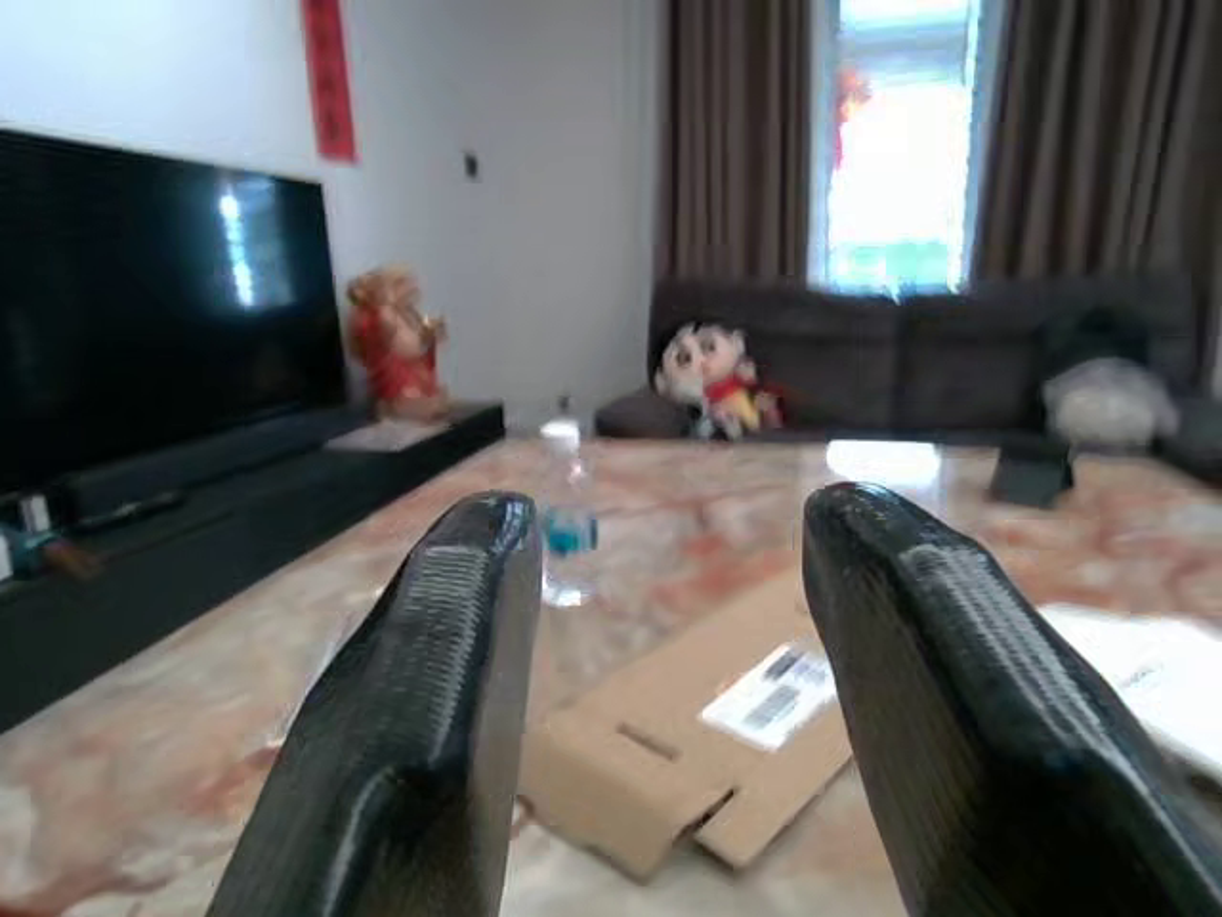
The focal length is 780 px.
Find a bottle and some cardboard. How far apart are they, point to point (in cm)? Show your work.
Bottle: at (566, 501), depth ≈ 58.1 cm
Cardboard: at (631, 774), depth ≈ 36.8 cm
Gap across the image ≈ 12.5 cm
Depth gap = 58.1 - 36.8 = 21.3 cm
Total distance = √(gap across the image² + depth gap²) = √(12.5² + 21.3²) = 24.7 cm
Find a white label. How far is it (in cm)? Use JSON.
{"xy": [787, 688], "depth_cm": 44.8}
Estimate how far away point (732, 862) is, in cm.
32.4
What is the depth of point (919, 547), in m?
0.074
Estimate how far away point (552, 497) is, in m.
0.582
